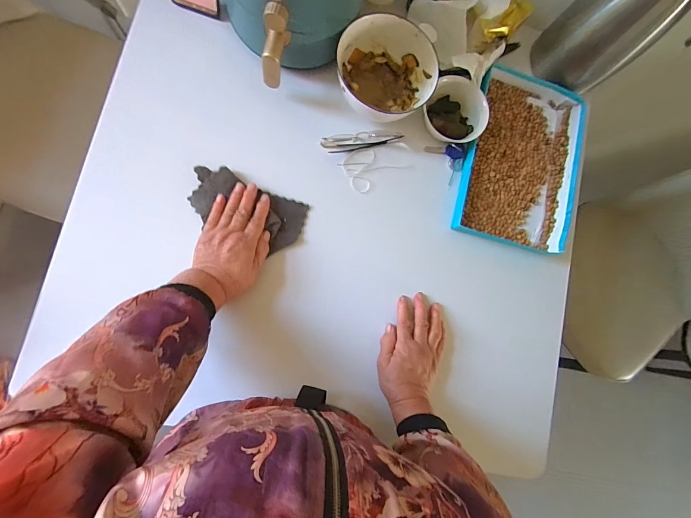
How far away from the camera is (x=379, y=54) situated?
0.524m

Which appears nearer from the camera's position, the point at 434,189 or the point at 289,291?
the point at 289,291

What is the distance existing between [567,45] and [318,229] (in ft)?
1.625

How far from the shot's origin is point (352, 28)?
1.528 ft

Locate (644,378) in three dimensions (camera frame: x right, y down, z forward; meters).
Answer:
(1.087, 0.433, 1.203)

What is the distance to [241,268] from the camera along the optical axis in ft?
1.471

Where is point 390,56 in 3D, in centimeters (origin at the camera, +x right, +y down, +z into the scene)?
(7.1, -32.1, 52.5)

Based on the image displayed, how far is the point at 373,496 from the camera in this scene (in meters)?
0.205

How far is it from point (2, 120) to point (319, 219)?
0.782 m

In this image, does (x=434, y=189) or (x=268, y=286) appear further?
(x=434, y=189)

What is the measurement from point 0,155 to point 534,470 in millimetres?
1236

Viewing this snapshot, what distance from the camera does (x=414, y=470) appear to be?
0.819ft

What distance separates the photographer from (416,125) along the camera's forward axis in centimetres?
53.1

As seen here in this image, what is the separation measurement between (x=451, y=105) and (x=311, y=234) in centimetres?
31.9

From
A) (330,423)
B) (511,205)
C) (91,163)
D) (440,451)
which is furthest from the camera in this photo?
(511,205)

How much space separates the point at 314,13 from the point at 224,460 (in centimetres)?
50.1

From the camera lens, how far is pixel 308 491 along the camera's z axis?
7.53 inches

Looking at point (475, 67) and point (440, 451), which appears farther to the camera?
point (475, 67)

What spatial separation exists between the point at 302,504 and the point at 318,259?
366 mm

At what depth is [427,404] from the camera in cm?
45.8

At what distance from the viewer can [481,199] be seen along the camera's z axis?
1.813 ft

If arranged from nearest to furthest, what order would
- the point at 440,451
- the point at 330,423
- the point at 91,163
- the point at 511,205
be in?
the point at 330,423
the point at 440,451
the point at 91,163
the point at 511,205

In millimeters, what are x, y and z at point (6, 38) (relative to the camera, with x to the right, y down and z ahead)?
(-711, -463, 694)
